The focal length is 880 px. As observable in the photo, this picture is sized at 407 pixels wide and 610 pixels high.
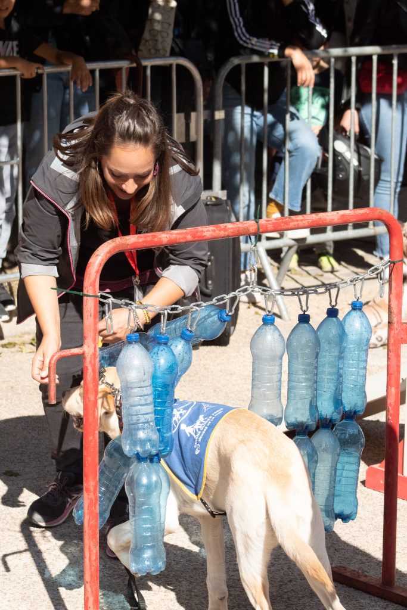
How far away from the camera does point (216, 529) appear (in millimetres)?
3145

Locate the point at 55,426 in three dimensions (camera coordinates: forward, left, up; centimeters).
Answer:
(386, 65, -53)

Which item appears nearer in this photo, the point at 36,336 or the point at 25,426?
the point at 36,336

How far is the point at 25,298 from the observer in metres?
3.61

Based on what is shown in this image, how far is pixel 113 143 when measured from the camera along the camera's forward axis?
308cm

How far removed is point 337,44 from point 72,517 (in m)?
5.60

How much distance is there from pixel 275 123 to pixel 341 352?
14.2ft

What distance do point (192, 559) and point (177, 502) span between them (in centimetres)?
71

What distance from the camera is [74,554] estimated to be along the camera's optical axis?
3658 mm

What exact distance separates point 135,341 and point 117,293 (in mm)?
1006

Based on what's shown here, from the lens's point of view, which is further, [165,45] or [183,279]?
[165,45]

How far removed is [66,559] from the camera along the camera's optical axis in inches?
143

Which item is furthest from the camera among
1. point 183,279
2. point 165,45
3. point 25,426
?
point 165,45

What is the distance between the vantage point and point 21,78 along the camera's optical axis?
20.3ft

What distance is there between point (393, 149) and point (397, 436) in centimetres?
469

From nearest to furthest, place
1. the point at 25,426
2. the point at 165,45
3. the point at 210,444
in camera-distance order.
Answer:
1. the point at 210,444
2. the point at 25,426
3. the point at 165,45

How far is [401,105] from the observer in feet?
24.8

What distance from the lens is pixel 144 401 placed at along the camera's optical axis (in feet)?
8.79

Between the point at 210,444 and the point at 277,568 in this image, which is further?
the point at 277,568

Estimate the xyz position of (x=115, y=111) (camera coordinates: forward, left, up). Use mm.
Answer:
(3137, 313, 689)

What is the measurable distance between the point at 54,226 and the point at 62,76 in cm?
335

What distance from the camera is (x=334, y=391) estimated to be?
309 cm

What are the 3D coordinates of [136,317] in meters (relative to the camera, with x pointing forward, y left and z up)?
(2.74, 0.21, -0.04)
